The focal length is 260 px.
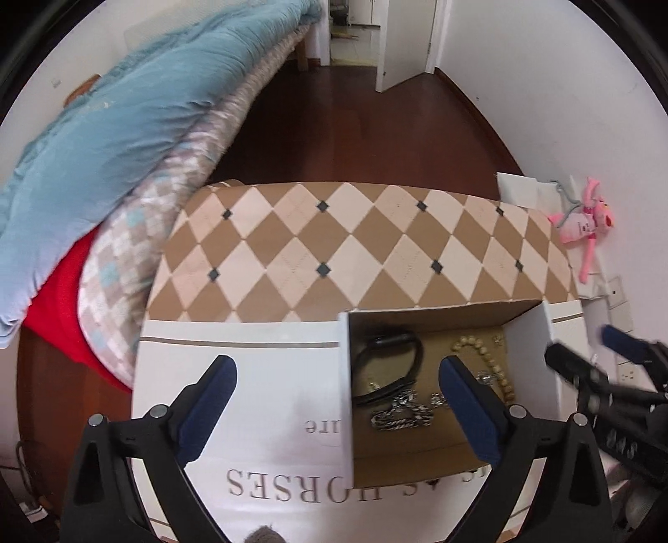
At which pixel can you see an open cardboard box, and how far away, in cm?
[430, 464], 15.3 cm

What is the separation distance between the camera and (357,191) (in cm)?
30.8

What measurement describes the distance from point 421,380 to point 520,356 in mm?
107

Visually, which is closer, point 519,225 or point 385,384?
point 385,384

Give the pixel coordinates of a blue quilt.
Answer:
(117, 113)

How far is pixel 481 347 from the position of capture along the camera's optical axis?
22.1 centimetres

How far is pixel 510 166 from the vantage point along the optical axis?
0.96 m

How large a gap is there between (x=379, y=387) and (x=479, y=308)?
0.11 meters

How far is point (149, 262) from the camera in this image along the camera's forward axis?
29.4cm

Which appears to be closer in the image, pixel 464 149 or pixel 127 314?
pixel 127 314

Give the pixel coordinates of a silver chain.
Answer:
(401, 416)

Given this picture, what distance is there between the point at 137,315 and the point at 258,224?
20.7cm

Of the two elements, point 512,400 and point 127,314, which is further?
point 127,314

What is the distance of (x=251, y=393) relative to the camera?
0.21 metres

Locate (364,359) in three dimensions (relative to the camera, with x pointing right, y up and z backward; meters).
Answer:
(0.026, -0.068, -0.226)

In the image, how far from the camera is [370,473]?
147 millimetres

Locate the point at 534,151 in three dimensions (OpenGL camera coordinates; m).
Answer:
(0.868, 0.579, -0.753)

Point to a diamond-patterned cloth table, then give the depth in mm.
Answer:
(355, 247), 276 mm

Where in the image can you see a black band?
(390,349)

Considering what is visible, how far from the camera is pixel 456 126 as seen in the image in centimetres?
114.9

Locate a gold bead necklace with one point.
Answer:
(487, 359)

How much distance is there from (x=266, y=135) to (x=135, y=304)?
1.11 m

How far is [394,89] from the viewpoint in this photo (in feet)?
4.35
